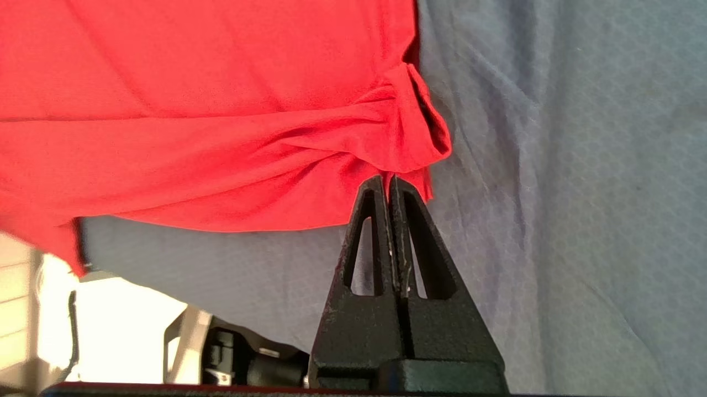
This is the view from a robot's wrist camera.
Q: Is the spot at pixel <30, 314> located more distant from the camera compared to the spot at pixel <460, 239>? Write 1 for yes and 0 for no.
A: 1
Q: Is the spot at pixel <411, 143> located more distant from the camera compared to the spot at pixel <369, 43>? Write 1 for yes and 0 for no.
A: 0
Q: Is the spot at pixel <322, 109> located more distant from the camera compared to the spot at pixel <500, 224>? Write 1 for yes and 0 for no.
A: 1
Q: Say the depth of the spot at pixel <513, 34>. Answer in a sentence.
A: The spot at pixel <513, 34> sits about 206 mm away.
